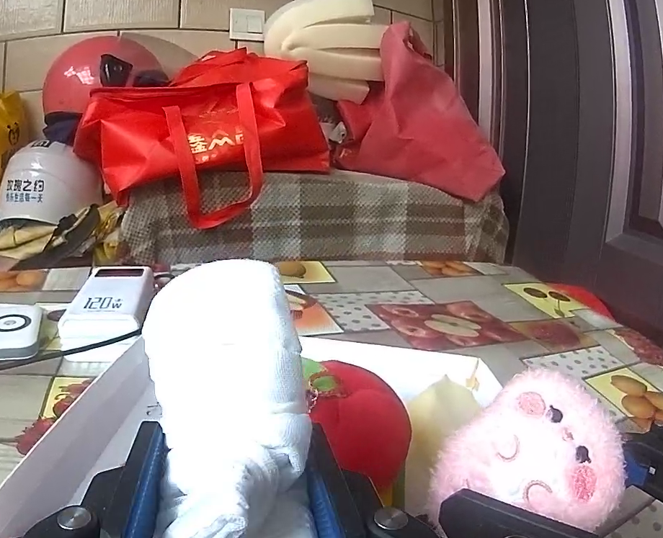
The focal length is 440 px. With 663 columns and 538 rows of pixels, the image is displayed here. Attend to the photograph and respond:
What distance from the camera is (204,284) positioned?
0.366 feet

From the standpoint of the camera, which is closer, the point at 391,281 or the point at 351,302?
the point at 351,302

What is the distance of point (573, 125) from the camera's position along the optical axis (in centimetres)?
89.3

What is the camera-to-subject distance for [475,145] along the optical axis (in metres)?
0.793

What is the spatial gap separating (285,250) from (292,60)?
368 mm

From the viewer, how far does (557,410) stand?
12.8 cm

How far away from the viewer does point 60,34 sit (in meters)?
0.785

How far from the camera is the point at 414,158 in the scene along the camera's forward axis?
2.597 feet

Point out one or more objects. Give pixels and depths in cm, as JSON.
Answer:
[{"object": "white tray", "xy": [60, 442], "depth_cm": 16.9}, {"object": "rolled white towel", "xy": [227, 364], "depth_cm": 9.9}]

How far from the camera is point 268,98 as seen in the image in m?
0.678

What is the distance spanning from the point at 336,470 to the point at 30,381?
11.17 inches

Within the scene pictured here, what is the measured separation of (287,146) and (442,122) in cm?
29.9

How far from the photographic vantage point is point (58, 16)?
2.529 ft

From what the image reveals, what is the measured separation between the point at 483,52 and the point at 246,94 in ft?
1.979

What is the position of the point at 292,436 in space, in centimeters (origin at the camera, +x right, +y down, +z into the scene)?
(-0.8, 3.6, 9.3)

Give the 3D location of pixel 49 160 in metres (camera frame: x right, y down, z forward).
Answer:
(-0.488, -0.213, 0.664)

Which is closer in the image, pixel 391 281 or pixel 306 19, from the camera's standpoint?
pixel 391 281

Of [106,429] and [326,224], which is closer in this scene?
[106,429]
